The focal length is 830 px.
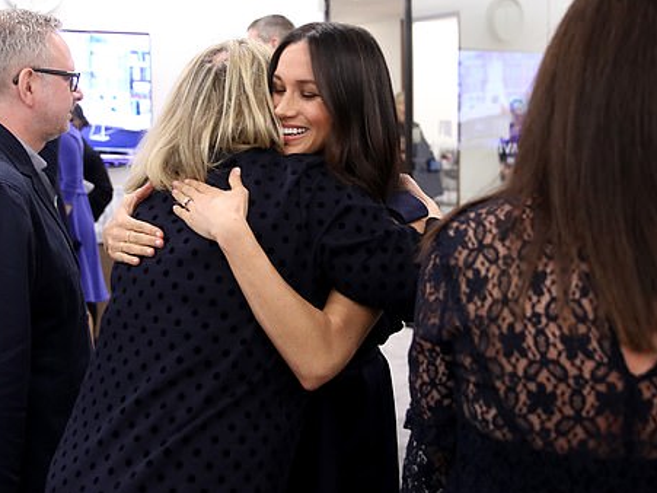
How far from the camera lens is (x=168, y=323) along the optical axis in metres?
1.26

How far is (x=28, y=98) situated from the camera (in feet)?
5.96

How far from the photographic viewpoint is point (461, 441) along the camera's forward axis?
1113 mm

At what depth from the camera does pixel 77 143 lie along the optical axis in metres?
4.02

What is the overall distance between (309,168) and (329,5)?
554 centimetres

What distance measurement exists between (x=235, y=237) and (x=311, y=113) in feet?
1.16

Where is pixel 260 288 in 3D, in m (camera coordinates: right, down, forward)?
(-0.10, 0.06, 1.24)

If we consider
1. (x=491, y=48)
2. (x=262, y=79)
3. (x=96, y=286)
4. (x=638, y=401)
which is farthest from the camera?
(x=491, y=48)

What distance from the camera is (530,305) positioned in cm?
99

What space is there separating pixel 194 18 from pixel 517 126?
577 cm

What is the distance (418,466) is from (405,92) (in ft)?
16.0

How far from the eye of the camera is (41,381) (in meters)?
1.69

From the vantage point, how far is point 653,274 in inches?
37.9

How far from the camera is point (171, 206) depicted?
1379mm

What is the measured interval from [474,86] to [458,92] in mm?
161

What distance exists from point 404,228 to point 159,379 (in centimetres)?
46

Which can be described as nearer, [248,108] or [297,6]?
[248,108]

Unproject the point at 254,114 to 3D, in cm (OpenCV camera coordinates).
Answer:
(-13, -22, 140)

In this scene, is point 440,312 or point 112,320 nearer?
point 440,312

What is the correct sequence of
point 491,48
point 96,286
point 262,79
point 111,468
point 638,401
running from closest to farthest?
1. point 638,401
2. point 111,468
3. point 262,79
4. point 96,286
5. point 491,48

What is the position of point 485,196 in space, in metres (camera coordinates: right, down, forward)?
(0.21, -0.07, 1.10)

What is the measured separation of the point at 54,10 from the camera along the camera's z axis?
5.82 m

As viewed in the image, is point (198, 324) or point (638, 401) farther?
point (198, 324)
